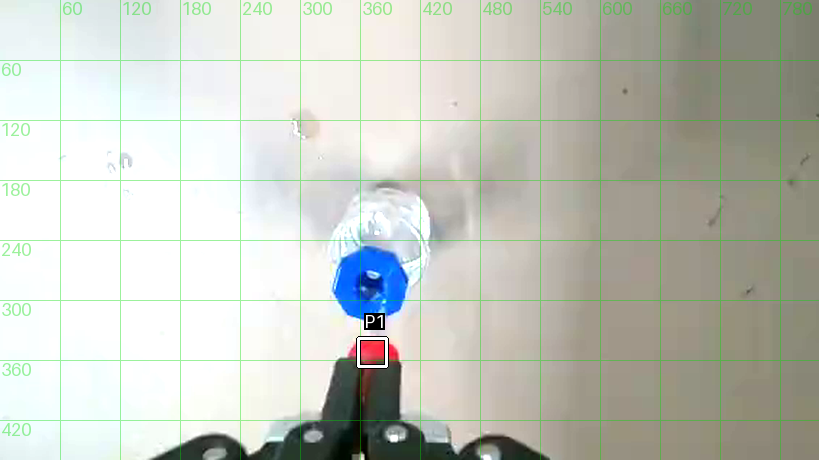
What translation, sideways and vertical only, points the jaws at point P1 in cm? Right: 0.1 centimetres / up: 0.9 centimetres
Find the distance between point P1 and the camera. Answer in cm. 15.6 centimetres
